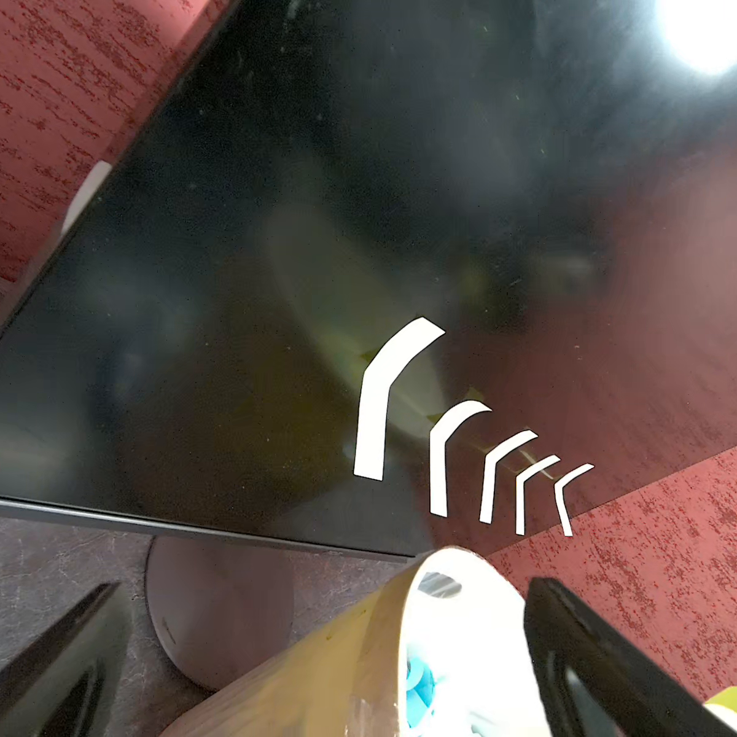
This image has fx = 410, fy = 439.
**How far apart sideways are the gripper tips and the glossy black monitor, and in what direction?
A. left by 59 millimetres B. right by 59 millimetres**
B

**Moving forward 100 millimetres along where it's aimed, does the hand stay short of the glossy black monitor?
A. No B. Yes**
A

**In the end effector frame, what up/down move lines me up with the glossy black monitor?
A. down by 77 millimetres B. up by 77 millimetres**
B

